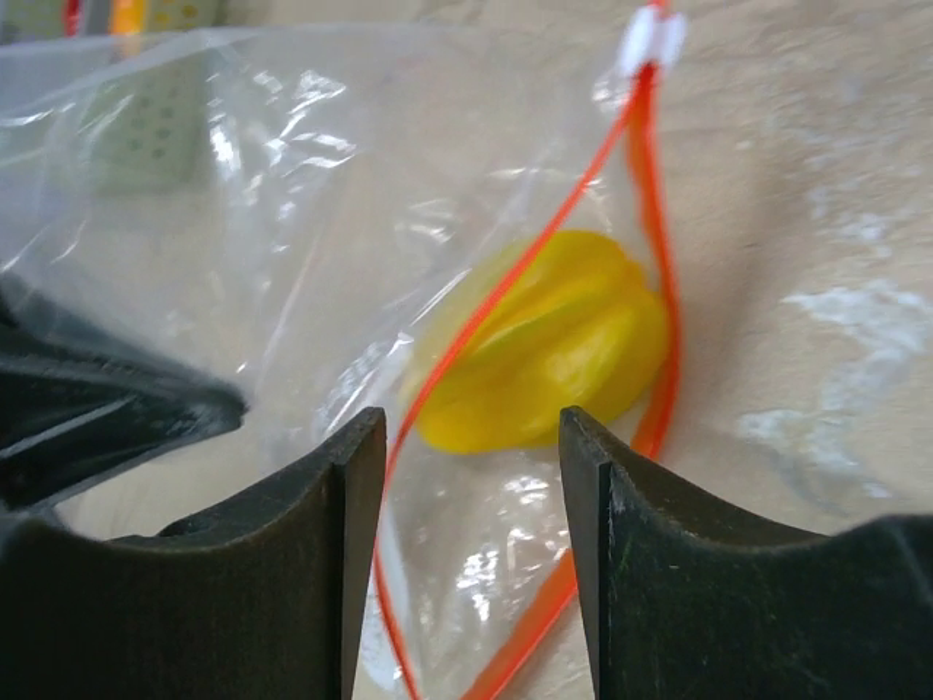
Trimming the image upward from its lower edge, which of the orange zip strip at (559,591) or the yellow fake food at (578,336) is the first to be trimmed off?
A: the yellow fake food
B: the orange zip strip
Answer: B
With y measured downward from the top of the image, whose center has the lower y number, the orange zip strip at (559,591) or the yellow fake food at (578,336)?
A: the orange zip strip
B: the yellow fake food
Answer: B
